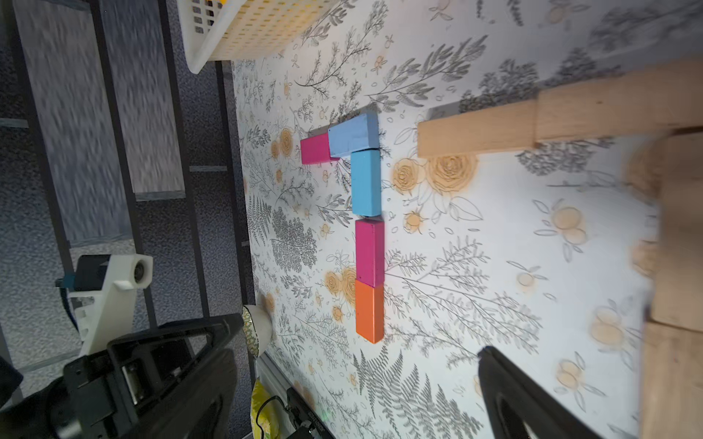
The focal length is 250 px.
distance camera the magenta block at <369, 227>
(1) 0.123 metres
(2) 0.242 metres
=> 2
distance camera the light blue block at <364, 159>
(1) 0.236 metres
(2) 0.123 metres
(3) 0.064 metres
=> 1
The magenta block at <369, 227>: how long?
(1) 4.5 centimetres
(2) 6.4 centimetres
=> 2
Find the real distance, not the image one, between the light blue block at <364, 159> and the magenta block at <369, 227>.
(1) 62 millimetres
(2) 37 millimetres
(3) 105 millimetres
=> 1
